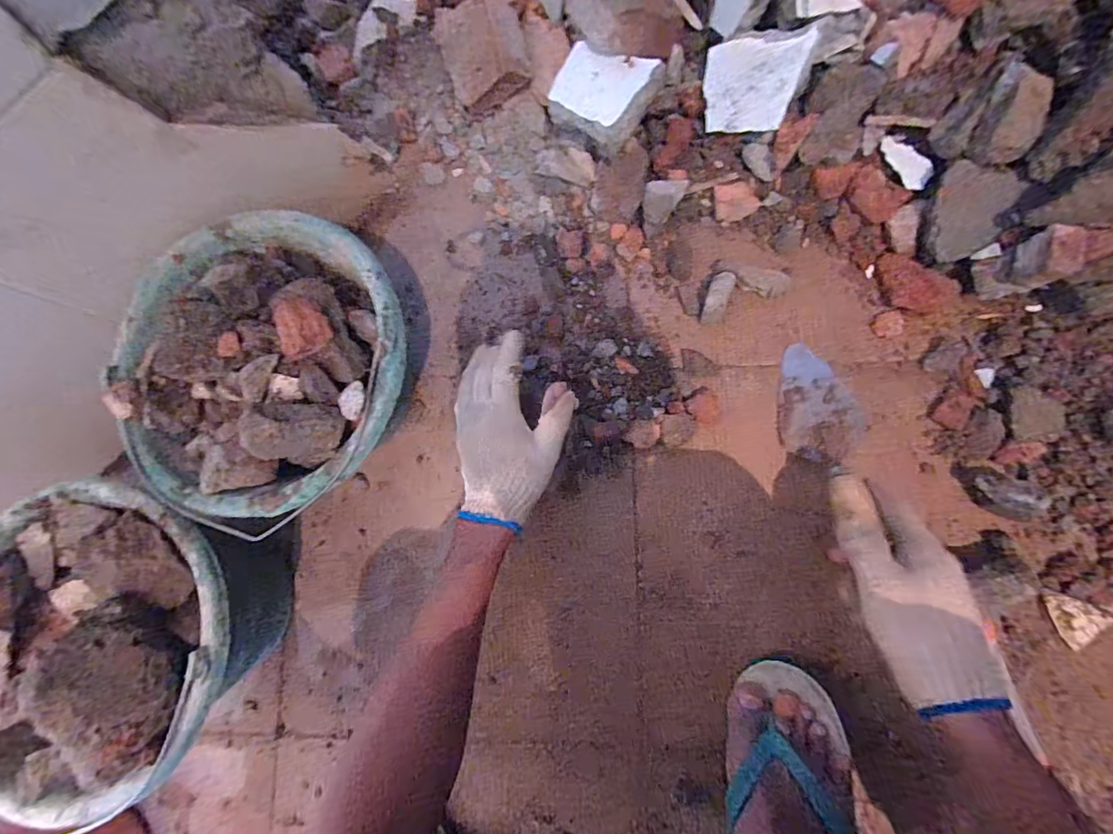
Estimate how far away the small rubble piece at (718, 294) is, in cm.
53.2
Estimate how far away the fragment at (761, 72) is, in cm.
46.2
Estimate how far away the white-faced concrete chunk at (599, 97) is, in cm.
48.6
